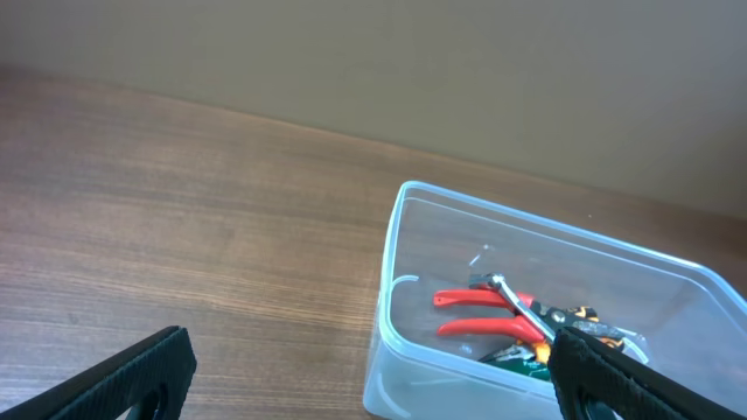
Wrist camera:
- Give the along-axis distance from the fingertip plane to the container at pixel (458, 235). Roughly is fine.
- About 26 centimeters.
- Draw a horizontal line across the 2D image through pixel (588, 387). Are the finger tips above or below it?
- Above.
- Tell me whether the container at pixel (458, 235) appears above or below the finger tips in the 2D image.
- Above.
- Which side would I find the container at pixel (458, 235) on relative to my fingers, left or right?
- Right.
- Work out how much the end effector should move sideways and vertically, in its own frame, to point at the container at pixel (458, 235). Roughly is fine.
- Right 8 centimeters; down 11 centimeters.
